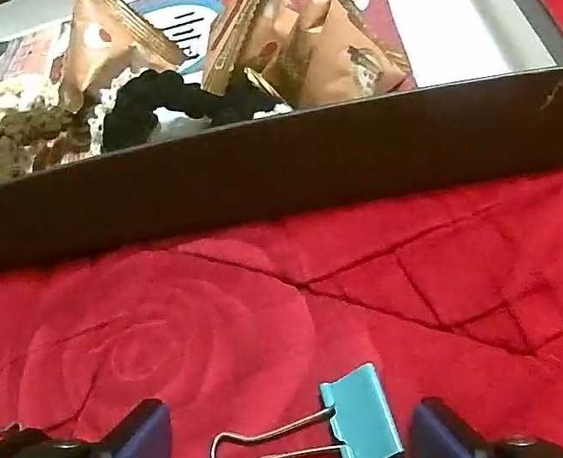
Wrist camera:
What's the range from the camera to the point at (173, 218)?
around 21.6 cm
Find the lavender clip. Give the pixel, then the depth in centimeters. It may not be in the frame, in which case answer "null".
null
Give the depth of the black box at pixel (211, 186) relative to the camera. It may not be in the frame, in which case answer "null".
around 20.8 cm
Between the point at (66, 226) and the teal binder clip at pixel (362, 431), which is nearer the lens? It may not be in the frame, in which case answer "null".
the teal binder clip at pixel (362, 431)
